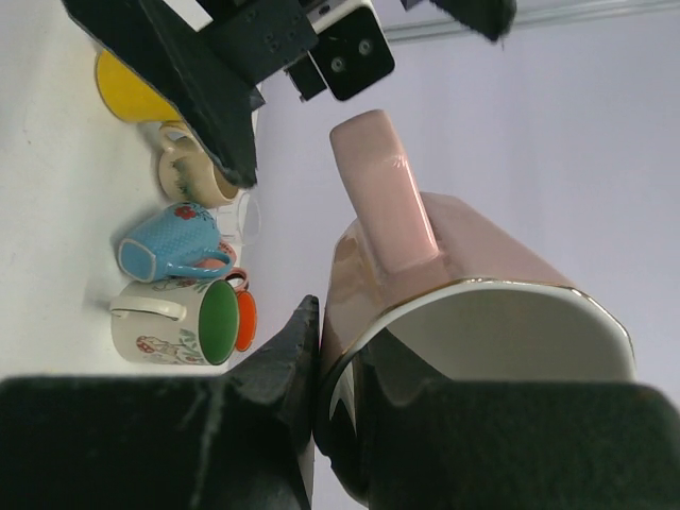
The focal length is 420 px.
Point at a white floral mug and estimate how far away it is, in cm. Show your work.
Pixel: (181, 321)
Opposite edges: (112, 321), (238, 321)
Span in the image = 238 - 112 = 126 px
Actual span ~ 14.4 cm
Depth = focal length * actual span / span in the image = 420 * 14.4 / 126 = 48.0 cm
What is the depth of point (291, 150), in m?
0.887
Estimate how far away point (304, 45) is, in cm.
20.0
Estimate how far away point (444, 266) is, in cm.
9.2
